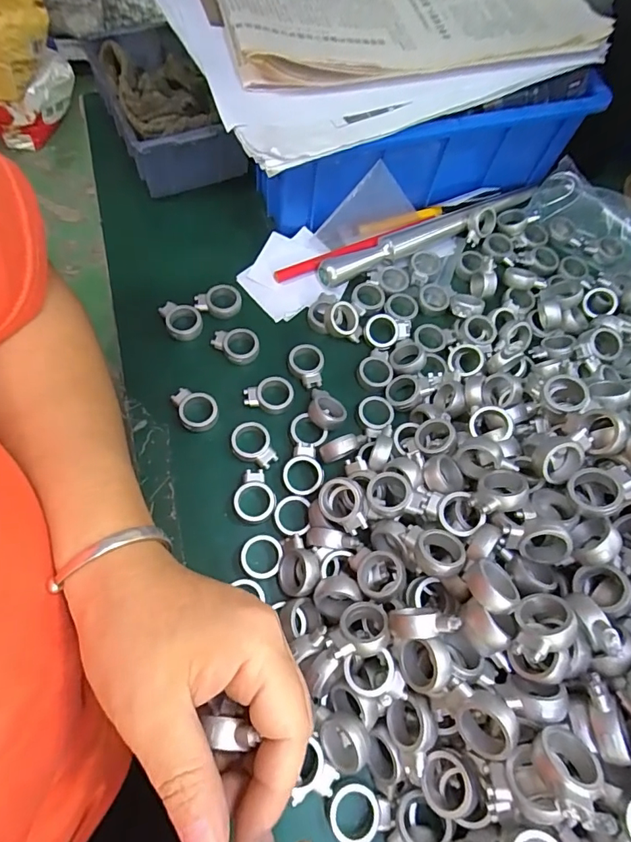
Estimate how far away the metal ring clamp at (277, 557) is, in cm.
28.1
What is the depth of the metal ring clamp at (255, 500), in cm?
29.8
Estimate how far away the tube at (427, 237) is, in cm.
38.1
